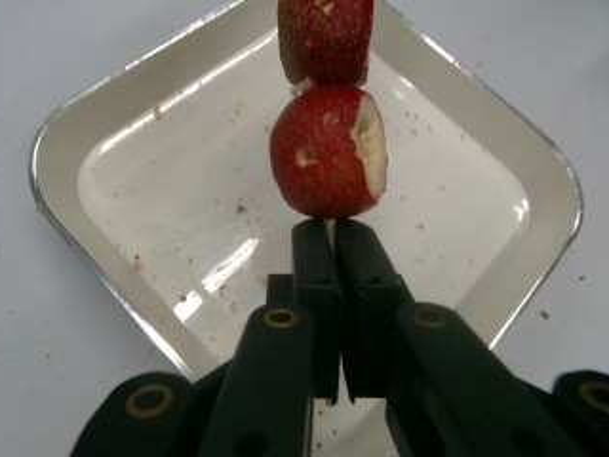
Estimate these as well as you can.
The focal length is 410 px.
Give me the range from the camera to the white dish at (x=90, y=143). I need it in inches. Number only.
5.5
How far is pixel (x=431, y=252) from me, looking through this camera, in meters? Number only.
0.153
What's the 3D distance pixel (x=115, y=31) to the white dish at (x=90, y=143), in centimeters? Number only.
5.7
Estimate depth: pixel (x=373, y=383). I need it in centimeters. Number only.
7.7
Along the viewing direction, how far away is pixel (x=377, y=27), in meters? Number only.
0.176
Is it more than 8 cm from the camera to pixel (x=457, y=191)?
yep
